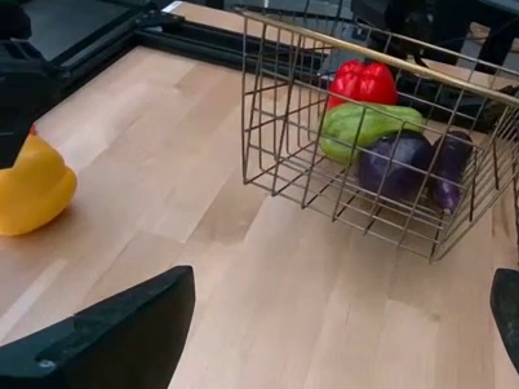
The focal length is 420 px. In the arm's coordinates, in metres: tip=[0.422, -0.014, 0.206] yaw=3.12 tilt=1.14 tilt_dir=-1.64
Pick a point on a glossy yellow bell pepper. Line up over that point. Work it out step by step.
Glossy yellow bell pepper: pixel (21, 194)
Where the gripper would land: below the image
Error right in the image ≈ -0.227 m
Error up in the image ≈ 0.188 m
Image right, in the arm's axes = (cos(yaw), sin(yaw)) = (cos(3.12), sin(3.12)) = (-1.000, 0.022)
Image up, in the arm's axes = (-sin(yaw), cos(yaw)) = (-0.022, -1.000)
Move = error right · image right + error up · image up = -0.227 · (-1.000, 0.022) + 0.188 · (-0.022, -1.000) = (0.223, -0.193) m
Target = tip + move = (0.422, -0.014) + (0.223, -0.193) = (0.645, -0.207) m
Length of the move = √(0.223² + (-0.193)²) = 0.295 m
Lined up to begin with (within 0.02 m)? 0.295 ≥ 0.02, so no
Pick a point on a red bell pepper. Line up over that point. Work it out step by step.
Red bell pepper: pixel (376, 91)
Where the gripper would land: below the image
Error right in the image ≈ 0.065 m
Error up in the image ≈ 0.290 m
Image right, in the arm's axes = (cos(yaw), sin(yaw)) = (cos(3.12), sin(3.12)) = (-1.000, 0.022)
Image up, in the arm's axes = (-sin(yaw), cos(yaw)) = (-0.022, -1.000)
Move = error right · image right + error up · image up = 0.065 · (-1.000, 0.022) + 0.290 · (-0.022, -1.000) = (-0.071, -0.289) m
Target = tip + move = (0.422, -0.014) + (-0.071, -0.289) = (0.351, -0.303) m
Length of the move = √((-0.071)² + (-0.289)²) = 0.298 m
Lined up to begin with (within 0.02 m)? 0.298 ≥ 0.02, so no
